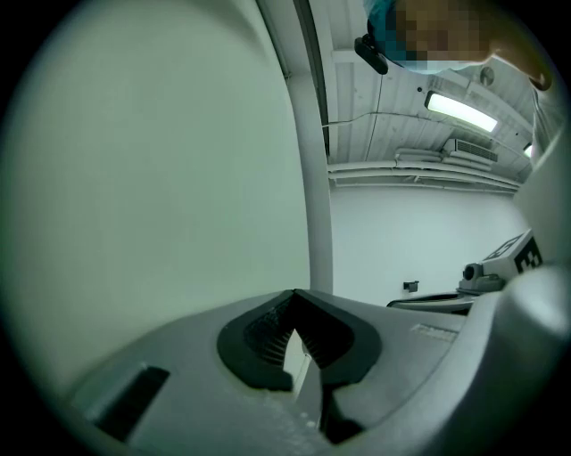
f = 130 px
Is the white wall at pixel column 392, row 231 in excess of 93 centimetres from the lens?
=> yes
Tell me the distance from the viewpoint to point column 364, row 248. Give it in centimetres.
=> About 152.9 centimetres from the camera.
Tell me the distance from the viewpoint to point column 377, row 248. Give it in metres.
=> The depth is 1.481 metres.
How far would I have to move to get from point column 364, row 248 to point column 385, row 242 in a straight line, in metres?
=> That's roughly 0.298 metres.
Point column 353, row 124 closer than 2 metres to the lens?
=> yes
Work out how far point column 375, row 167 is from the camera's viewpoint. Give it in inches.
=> 55.5 inches.
